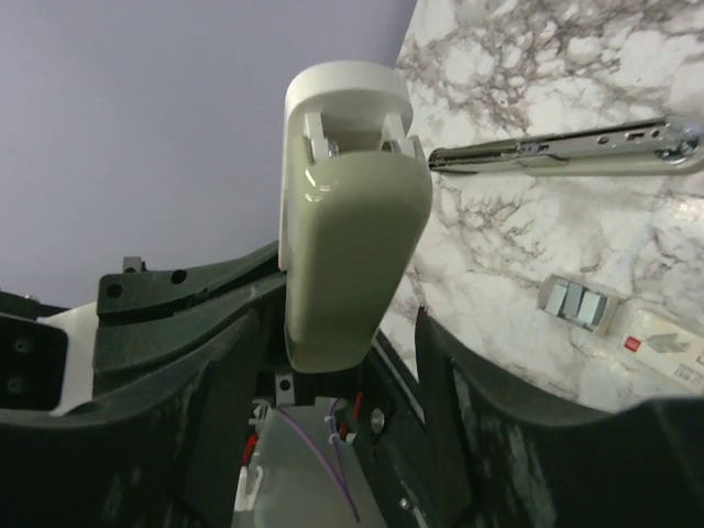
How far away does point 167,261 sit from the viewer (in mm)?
751

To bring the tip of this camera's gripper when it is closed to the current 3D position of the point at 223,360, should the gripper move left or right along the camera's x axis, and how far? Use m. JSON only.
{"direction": "left", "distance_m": 0.026}

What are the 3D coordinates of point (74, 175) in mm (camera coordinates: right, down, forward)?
(-429, -139, 652)

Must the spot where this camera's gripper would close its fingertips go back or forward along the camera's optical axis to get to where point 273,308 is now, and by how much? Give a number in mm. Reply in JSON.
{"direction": "forward", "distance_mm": 40}

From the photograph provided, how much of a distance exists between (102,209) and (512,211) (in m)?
0.618

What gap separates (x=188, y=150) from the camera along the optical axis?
2.264 ft

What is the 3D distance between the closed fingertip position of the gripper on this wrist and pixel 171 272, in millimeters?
105

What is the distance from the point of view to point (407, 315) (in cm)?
54.2

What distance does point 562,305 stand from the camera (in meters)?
0.331

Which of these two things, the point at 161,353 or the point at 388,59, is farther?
the point at 388,59

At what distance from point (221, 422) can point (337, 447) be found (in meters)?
0.578

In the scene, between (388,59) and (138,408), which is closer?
(138,408)

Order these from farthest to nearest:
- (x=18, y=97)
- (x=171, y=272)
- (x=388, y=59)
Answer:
(x=388, y=59) → (x=18, y=97) → (x=171, y=272)

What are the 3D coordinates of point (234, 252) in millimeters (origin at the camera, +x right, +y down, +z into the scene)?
(-218, -25, 785)

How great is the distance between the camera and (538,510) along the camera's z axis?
0.185ft

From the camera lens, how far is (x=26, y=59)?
579 millimetres

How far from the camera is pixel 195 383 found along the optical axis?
0.287 feet

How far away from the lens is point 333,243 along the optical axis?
108 millimetres

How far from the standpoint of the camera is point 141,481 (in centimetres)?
6.5

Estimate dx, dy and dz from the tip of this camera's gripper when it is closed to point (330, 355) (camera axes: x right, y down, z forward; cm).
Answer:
(-0.3, 1.5, 1.6)

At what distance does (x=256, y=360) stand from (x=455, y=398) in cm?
7.3

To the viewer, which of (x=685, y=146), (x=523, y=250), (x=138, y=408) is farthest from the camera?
(x=523, y=250)

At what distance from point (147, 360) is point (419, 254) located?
0.395m

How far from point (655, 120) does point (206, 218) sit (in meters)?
0.649

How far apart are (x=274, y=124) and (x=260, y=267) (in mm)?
586

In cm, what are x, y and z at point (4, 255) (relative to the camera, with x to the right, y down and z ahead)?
(-54.7, -1.6, 66.7)

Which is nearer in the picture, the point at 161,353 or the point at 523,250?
the point at 161,353
